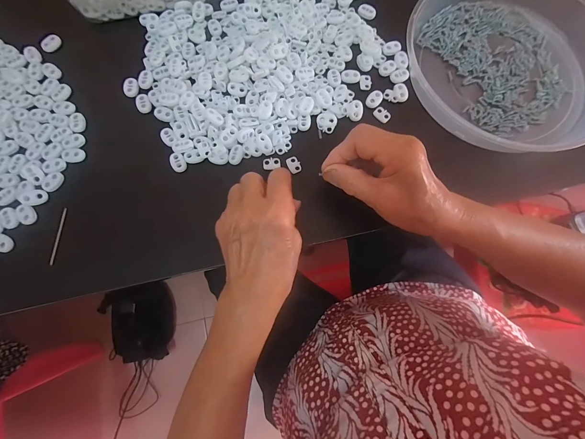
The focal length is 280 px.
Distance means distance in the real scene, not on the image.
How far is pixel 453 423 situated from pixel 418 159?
18.5 centimetres

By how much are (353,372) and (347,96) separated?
0.30 m

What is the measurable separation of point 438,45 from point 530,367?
1.136ft

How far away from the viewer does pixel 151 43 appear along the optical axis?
0.33 metres

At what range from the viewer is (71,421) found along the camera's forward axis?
119.1 centimetres

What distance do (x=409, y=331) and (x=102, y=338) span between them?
106.2 cm

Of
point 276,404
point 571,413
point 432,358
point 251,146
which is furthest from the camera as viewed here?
point 276,404

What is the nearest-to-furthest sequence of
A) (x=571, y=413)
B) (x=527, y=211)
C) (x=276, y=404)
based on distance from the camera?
(x=571, y=413) → (x=276, y=404) → (x=527, y=211)

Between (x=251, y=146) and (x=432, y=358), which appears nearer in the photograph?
(x=432, y=358)

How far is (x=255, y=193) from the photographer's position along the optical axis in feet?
0.76

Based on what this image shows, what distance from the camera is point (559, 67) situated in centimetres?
32.7

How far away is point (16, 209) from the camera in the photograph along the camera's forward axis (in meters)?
0.28

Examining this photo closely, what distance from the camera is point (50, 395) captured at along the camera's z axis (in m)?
1.11

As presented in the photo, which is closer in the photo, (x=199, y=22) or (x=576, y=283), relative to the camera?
(x=576, y=283)

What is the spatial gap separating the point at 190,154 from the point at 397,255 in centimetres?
34.5

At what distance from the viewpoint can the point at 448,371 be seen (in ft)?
0.72

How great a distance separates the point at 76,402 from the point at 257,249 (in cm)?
157.2

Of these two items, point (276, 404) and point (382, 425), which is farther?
point (276, 404)

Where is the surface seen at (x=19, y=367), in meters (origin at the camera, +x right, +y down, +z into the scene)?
(-0.688, 0.372, 0.696)

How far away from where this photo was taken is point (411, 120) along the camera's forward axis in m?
0.32

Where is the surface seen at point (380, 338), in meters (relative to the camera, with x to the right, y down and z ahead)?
(0.096, 0.129, 0.300)

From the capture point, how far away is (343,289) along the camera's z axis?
0.56 meters

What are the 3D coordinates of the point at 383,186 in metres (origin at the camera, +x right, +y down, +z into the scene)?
(0.074, -0.027, 0.225)
